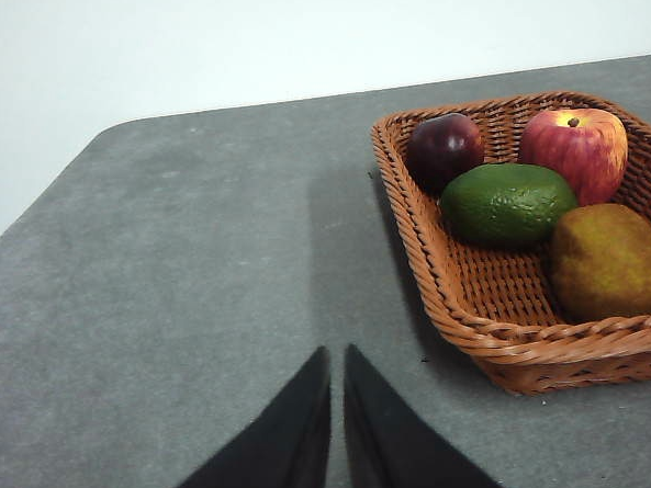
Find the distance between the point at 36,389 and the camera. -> ~29.4 cm
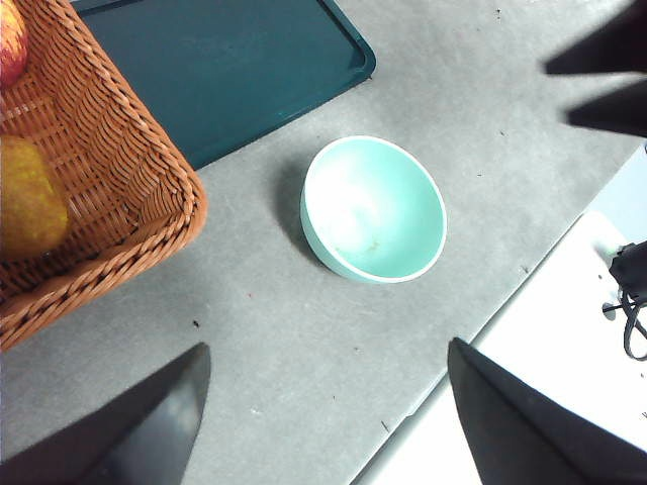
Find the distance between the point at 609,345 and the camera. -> ~46.7 cm
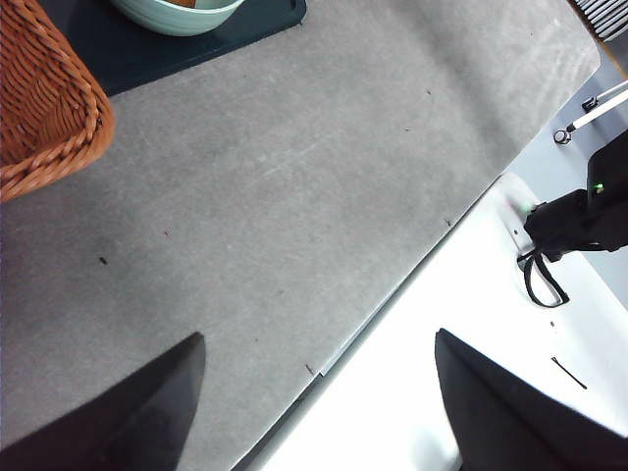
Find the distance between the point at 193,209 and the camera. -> ~32.6 cm
